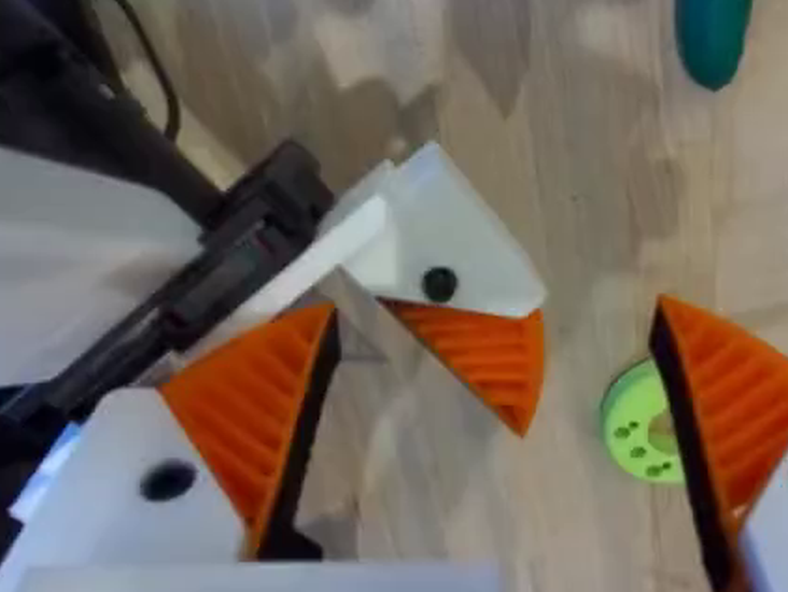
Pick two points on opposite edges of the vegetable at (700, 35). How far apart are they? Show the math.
Physical size ≈ 2.9 cm
Edge pixels: (676, 35), (744, 35)
Apparent size = 744 − 676 = 68 px
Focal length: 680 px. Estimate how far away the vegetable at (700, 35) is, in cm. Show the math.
Depth = focal length × physical size ÷ apparent size = 680 × 2.9 ÷ 68 = 29.0 cm
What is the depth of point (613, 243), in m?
0.376
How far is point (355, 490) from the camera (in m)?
0.462
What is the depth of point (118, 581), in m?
0.097
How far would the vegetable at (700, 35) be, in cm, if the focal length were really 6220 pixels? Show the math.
Depth = focal length × physical size ÷ apparent size = 6220 × 2.9 ÷ 68 = 265.3 cm
